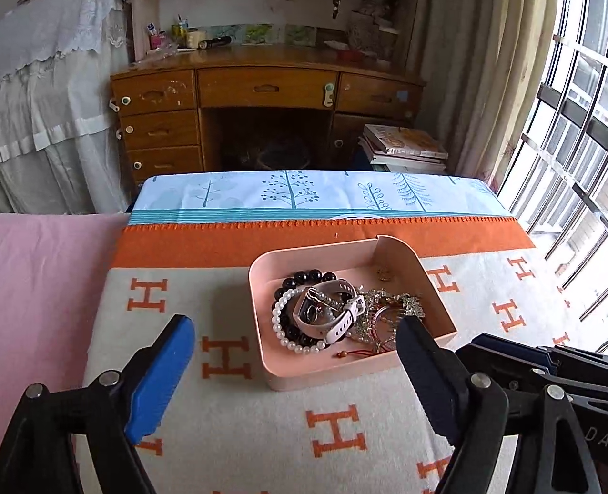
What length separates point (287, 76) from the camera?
34.64 inches

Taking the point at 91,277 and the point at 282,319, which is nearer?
the point at 282,319

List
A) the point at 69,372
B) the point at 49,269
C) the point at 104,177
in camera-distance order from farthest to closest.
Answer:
1. the point at 104,177
2. the point at 49,269
3. the point at 69,372

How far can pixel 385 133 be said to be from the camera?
0.865 metres

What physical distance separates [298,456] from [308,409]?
4.4 centimetres

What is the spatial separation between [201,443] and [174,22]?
1.599m

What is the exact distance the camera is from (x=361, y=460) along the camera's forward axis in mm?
196

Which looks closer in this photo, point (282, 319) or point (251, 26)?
point (282, 319)

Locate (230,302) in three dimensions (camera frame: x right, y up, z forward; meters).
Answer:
(-0.075, -0.058, 0.294)

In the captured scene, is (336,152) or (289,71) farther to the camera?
(336,152)

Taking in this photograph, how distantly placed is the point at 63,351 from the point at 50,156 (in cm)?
97.5

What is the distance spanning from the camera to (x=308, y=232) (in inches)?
14.83

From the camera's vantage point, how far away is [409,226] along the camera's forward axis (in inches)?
15.94

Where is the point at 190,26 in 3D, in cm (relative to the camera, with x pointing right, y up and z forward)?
(-54.2, 107.4, 105.2)

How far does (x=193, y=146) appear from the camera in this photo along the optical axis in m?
1.042

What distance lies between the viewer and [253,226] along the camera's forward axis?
0.373 metres

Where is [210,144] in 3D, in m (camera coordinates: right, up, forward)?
(-0.389, 0.431, 1.131)

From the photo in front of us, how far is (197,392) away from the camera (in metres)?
0.225

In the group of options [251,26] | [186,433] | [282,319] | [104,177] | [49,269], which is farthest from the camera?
[251,26]

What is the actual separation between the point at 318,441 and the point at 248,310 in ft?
0.482

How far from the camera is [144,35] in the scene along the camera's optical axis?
891 millimetres

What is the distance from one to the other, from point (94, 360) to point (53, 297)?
0.963 feet

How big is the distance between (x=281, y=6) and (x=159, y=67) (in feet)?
2.348
